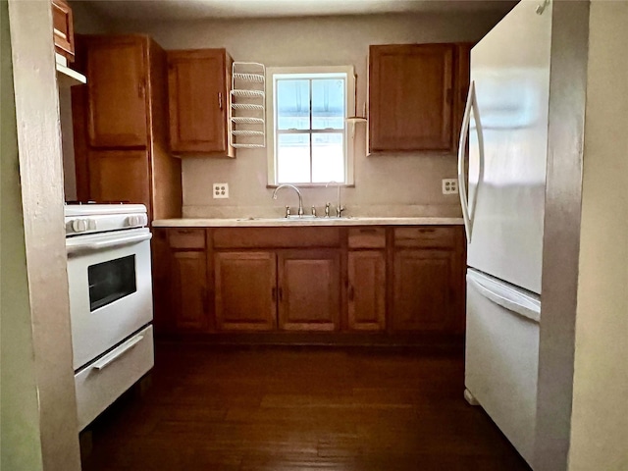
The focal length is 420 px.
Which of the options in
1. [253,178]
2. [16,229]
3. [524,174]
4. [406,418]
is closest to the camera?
[16,229]

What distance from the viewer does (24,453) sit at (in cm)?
72

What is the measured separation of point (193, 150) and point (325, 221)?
113 cm

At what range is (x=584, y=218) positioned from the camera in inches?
27.6

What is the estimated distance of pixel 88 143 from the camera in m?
2.86

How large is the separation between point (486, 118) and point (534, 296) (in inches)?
31.0

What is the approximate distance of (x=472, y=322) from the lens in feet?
6.41

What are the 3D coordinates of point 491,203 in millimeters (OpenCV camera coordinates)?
(725, -130, 1718)

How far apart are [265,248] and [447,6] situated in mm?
2219

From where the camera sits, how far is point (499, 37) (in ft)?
5.34

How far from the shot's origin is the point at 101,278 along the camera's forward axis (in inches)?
70.3

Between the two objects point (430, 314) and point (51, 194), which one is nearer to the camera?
point (51, 194)

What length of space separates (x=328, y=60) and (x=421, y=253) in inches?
66.1

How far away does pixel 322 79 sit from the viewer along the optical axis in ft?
10.9

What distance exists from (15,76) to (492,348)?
1767 mm

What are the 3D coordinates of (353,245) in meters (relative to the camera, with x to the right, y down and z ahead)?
(0.27, 0.07, 2.80)

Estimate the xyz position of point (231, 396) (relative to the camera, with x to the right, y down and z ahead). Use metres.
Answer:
(-0.42, 0.82, 2.12)

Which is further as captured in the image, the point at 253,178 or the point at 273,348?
the point at 253,178

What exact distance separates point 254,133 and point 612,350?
291 cm

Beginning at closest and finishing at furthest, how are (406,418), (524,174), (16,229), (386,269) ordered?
(16,229) < (524,174) < (406,418) < (386,269)

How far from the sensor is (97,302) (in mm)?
1720

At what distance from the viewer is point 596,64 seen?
0.68 meters

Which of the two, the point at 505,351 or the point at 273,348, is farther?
the point at 273,348
